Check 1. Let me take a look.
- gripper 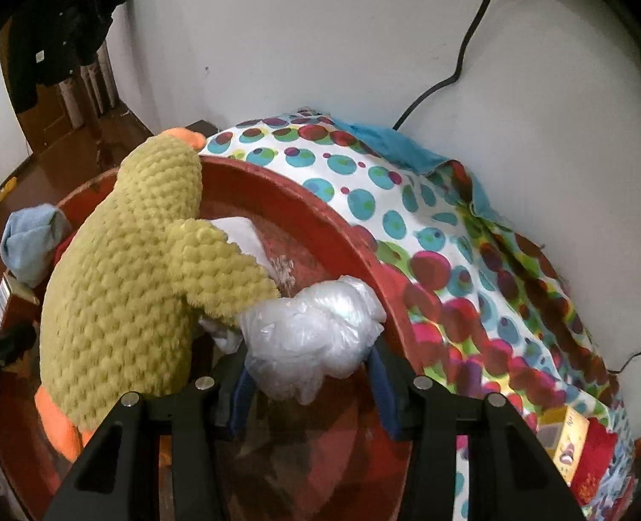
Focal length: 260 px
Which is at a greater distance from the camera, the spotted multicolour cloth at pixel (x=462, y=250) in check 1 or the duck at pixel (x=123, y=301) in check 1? The spotted multicolour cloth, by depth.
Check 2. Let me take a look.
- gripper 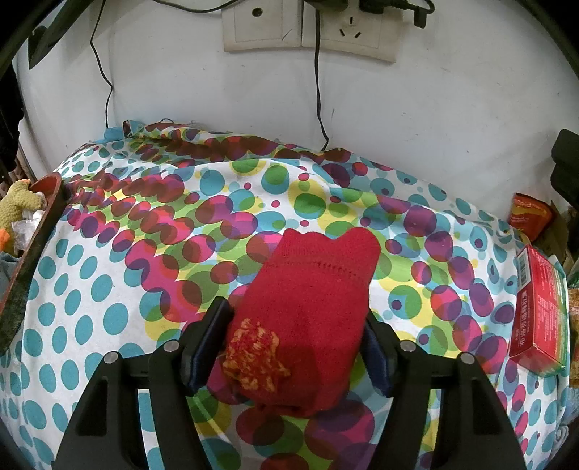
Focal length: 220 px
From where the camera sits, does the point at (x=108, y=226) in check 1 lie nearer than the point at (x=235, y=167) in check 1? Yes.
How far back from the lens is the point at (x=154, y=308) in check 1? 86 mm from the camera.
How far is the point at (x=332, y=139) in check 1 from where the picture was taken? The point at (x=332, y=139) in check 1 sits about 218 mm away.
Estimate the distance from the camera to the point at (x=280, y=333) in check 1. About 96 mm from the camera.
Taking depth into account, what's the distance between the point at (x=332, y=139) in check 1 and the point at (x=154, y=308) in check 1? It comes to 199 mm.
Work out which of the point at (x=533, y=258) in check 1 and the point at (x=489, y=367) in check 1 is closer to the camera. The point at (x=489, y=367) in check 1 is closest.
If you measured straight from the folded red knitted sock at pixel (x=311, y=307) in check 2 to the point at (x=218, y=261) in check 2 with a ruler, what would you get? ~85 mm
